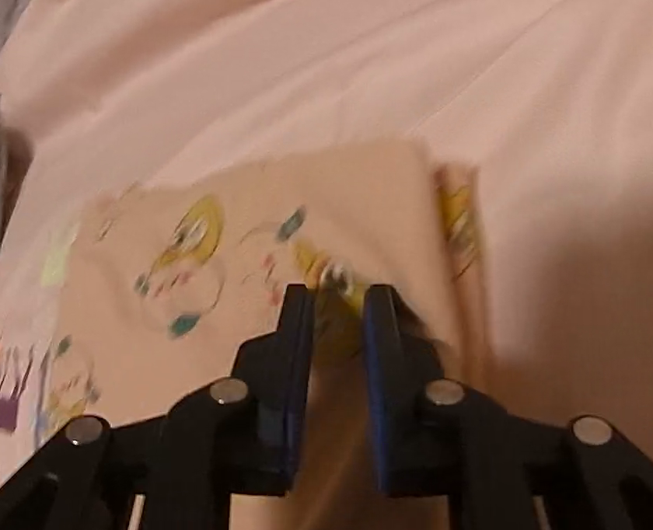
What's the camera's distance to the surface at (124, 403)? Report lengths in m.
around 0.148 m

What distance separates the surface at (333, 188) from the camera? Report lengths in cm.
around 12.9 cm

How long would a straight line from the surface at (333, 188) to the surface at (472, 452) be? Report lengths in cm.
around 8.2 cm

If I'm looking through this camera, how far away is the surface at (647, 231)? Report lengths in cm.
around 9.7 cm

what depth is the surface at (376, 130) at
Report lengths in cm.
around 16.3 cm

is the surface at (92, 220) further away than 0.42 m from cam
nope

